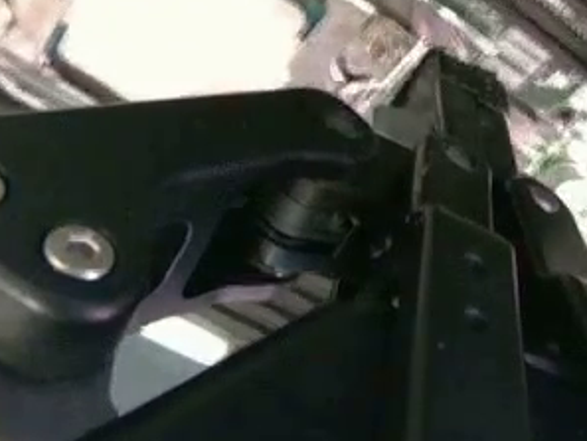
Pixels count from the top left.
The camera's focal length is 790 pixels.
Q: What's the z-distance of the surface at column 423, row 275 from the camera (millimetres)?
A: It's about 88 mm away.
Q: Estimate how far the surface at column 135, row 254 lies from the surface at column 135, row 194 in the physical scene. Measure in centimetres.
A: Looks like 0.9 cm.
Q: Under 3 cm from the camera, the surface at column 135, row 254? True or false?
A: False.
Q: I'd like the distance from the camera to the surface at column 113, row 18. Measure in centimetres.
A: The depth is 16.4 cm.
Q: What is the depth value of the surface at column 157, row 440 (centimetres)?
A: 6.8 cm.
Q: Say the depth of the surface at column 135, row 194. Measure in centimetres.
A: It's 8.6 cm away.
